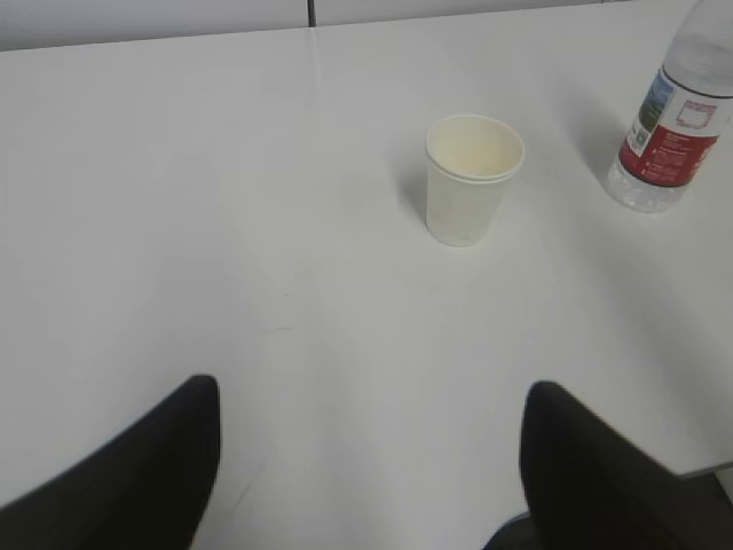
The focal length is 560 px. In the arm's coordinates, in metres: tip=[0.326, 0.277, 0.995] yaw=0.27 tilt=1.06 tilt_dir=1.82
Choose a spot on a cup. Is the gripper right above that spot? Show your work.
Cup: at (470, 177)
Spot straight below the gripper: below the image
Error right in the image ≈ 0.071 m
Error up in the image ≈ 0.235 m
Image right, in the arm's axes = (cos(yaw), sin(yaw)) = (cos(0.27), sin(0.27)) = (0.964, 0.267)
Image up, in the arm's axes = (-sin(yaw), cos(yaw)) = (-0.267, 0.964)
Move = error right × image right + error up × image up = 0.071 × (0.964, 0.267) + 0.235 × (-0.267, 0.964) = (0.006, 0.245) m
Goal = tip + move = (0.326, 0.277) + (0.006, 0.245) = (0.332, 0.522) m
Length of the move = √(0.006² + 0.245²) = 0.245 m
Lined up (within 0.02 m)? 0.245 ≥ 0.02, so no
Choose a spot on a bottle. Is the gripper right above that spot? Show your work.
Bottle: at (675, 127)
Spot straight below the gripper: below the image
Error right in the image ≈ 0.228 m
Error up in the image ≈ 0.292 m
Image right, in the arm's axes = (cos(yaw), sin(yaw)) = (cos(0.27), sin(0.27)) = (0.964, 0.267)
Image up, in the arm's axes = (-sin(yaw), cos(yaw)) = (-0.267, 0.964)
Move = error right × image right + error up × image up = 0.228 × (0.964, 0.267) + 0.292 × (-0.267, 0.964) = (0.142, 0.342) m
Goal = tip + move = (0.326, 0.277) + (0.142, 0.342) = (0.468, 0.619) m
Length of the move = √(0.142² + 0.342²) = 0.370 m
Lined up (within 0.02 m)? 0.370 ≥ 0.02, so no
